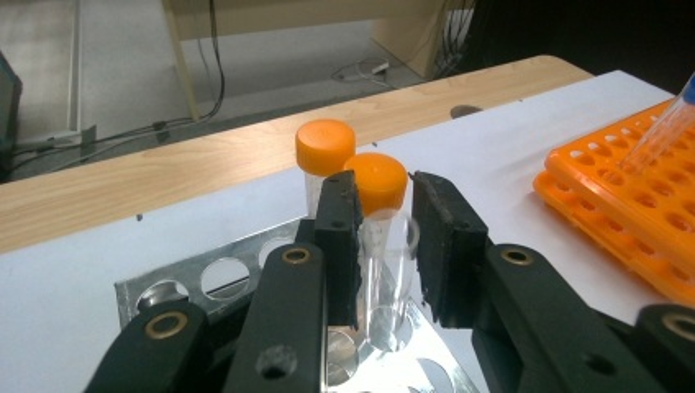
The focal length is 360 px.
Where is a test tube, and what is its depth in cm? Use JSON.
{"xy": [676, 118], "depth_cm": 21.2}
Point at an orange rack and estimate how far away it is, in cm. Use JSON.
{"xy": [630, 208], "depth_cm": 22.2}
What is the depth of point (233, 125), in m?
1.48
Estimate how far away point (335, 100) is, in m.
1.66
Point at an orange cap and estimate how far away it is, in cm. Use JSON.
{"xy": [325, 138], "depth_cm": 10.5}
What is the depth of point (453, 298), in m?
0.08
